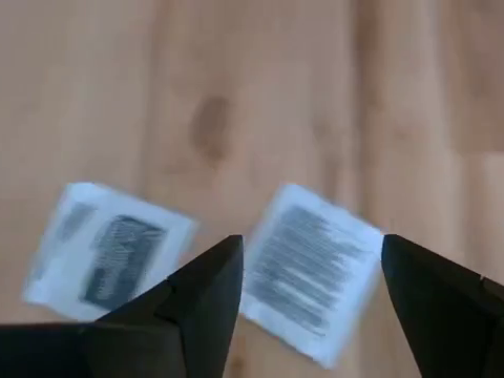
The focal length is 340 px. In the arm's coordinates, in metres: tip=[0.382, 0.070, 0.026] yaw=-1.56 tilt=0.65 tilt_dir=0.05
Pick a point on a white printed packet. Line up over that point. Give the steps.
White printed packet: pixel (313, 248)
Going straight down, the gripper lands at: (313, 256)
Offset right in the image ≈ -0.001 m
Offset up in the image ≈ 0.003 m
Image right, in the arm's axes = (cos(yaw), sin(yaw)) = (cos(-1.56), sin(-1.56)) = (0.011, -1.000)
Image up, in the arm's axes = (-sin(yaw), cos(yaw)) = (1.000, 0.011)
Move = offset right × image right + offset up × image up = -0.001 × (0.011, -1.000) + 0.003 × (1.000, 0.011) = (0.003, 0.001) m
Target = tip + move = (0.382, 0.070) + (0.003, 0.001) = (0.385, 0.071) m
Distance to move = √(0.003² + 0.001²) = 0.003 m
Lined up before moving (within 0.02 m)? 0.003 < 0.02, so yes
